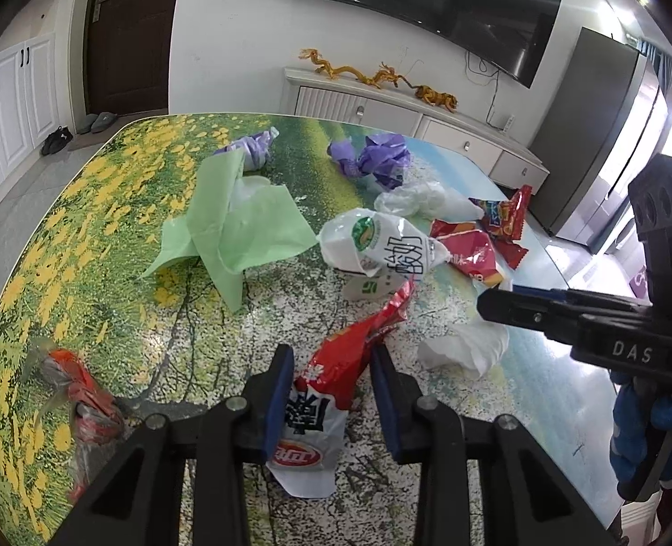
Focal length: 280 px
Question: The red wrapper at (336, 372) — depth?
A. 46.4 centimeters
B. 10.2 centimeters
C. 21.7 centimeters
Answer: B

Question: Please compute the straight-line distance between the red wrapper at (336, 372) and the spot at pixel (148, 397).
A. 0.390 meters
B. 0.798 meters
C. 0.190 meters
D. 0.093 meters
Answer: D

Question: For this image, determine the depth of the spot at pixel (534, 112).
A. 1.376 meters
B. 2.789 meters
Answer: A

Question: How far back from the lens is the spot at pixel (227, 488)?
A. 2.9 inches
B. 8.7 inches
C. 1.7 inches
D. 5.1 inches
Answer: C

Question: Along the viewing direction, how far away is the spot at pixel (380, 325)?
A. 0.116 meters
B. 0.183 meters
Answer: A

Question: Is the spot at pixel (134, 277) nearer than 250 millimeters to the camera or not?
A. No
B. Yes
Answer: B

